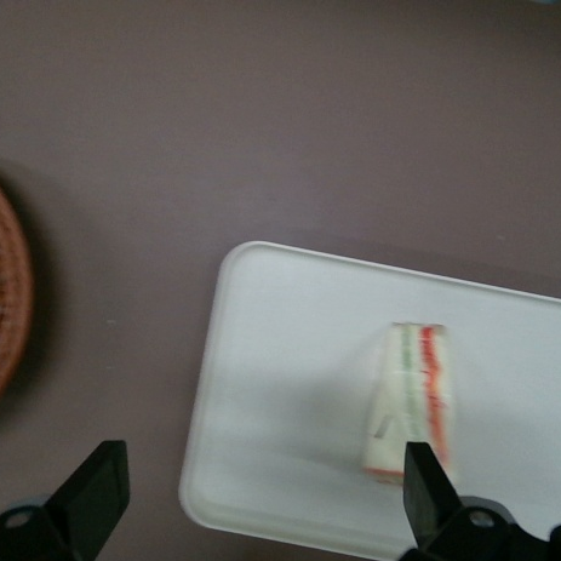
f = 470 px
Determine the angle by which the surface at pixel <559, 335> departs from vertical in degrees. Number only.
90
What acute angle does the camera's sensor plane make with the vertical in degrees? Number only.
86
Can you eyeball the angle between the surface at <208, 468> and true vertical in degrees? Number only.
89
